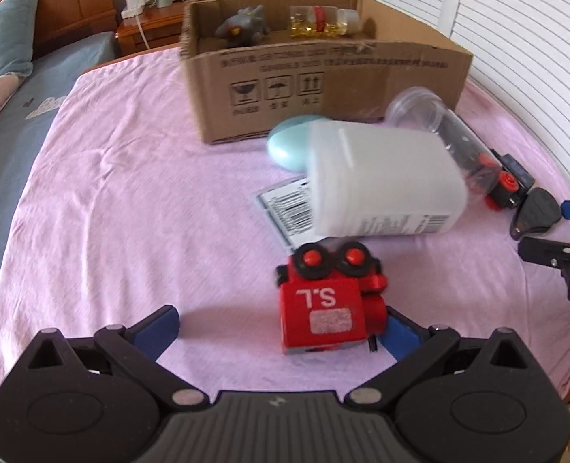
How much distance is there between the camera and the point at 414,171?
14.2 centimetres

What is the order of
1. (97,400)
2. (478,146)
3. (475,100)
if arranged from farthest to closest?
(475,100), (478,146), (97,400)

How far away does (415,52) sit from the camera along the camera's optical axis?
0.633 ft

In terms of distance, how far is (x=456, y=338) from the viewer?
81mm

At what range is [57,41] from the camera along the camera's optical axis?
66.0 cm

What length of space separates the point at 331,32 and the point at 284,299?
0.366 m

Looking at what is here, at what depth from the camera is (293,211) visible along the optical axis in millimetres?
177

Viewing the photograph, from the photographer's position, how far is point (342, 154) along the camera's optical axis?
0.143m

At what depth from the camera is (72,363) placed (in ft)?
0.200

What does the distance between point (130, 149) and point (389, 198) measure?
0.207m

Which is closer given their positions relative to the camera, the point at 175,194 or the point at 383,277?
the point at 383,277

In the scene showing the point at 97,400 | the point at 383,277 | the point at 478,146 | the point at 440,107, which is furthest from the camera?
the point at 440,107

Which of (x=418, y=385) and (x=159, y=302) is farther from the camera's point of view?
(x=159, y=302)

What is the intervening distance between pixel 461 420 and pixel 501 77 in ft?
2.149

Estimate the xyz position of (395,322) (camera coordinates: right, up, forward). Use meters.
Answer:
(0.046, -0.038, 0.117)

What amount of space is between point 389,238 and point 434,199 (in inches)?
1.75

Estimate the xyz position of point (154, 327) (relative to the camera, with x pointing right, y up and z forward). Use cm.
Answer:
(-5.3, -4.0, 11.1)

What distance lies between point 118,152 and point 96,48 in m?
0.714

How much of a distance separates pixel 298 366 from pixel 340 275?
5.0 centimetres

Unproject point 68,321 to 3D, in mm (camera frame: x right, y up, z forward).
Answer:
(-131, -54, 142)

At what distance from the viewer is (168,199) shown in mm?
195

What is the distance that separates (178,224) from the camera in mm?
184
